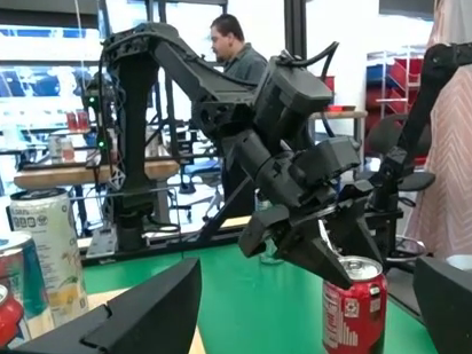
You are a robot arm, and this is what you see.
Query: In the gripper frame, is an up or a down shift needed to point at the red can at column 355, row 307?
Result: In gripper coordinates, pointing straight at the red can at column 355, row 307 requires the gripper to move down.
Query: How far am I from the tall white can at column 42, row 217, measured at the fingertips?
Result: Around 14.9 inches to the tall white can at column 42, row 217.
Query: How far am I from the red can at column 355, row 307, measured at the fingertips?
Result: Around 11.1 inches to the red can at column 355, row 307.
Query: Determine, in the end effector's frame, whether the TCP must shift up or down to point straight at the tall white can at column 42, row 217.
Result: In the gripper frame, pointing straight at the tall white can at column 42, row 217 requires the gripper to move down.
